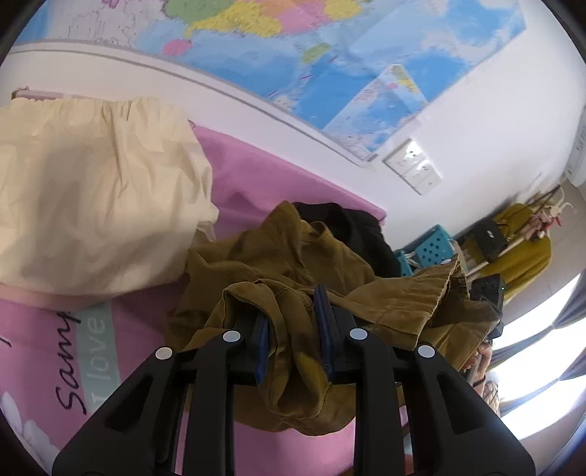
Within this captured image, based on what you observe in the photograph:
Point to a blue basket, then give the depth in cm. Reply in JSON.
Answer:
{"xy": [432, 253], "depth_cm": 82.0}

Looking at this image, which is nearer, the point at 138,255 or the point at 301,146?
the point at 138,255

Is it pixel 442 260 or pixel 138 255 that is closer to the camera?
pixel 138 255

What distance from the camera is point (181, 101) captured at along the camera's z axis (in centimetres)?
25.5

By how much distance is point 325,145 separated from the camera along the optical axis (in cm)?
39.2

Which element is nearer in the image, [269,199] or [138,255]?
[138,255]

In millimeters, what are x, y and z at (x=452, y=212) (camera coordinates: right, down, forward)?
(633, -105, 728)

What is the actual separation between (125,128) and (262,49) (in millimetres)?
189

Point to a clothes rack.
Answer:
(524, 238)

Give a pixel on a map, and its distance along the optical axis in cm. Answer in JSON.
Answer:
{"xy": [330, 55], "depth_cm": 22.8}

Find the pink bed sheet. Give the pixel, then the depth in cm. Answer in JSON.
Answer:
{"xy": [256, 183], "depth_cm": 41.4}

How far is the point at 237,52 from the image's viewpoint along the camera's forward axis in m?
0.20

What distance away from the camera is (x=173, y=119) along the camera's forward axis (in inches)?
9.11

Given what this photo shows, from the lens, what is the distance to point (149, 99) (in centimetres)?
19.5

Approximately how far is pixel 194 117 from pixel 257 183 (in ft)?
0.57

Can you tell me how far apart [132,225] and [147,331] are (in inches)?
4.89

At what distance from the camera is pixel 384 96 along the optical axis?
297 millimetres

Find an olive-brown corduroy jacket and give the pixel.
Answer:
(293, 264)

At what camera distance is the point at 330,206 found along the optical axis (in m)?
0.52

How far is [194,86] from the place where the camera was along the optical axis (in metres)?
0.24

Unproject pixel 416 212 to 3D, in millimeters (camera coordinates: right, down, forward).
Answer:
(411, -89, 670)

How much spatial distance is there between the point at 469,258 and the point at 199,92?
130.0 cm
